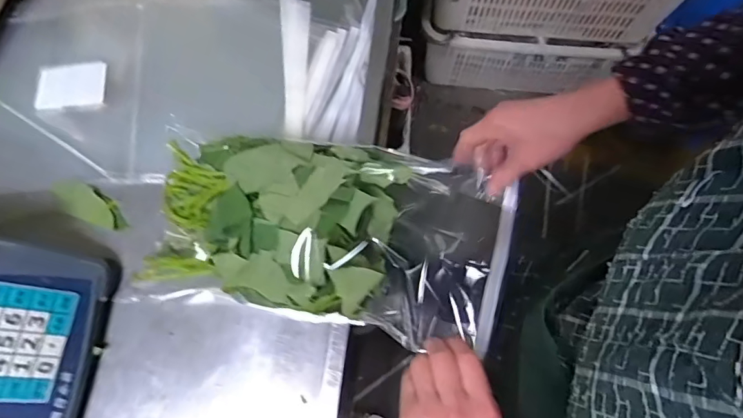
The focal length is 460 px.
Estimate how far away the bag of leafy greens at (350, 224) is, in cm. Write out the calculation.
Opposite edges: (164, 201), (505, 272)
Actual size ≈ 35.4 cm
Size in pixels = √((505 − 164)² + (272 − 201)²) = 348 px
Depth = focal length × actual size / size in pixels = 460 × 35.4 / 348 = 46.8 cm
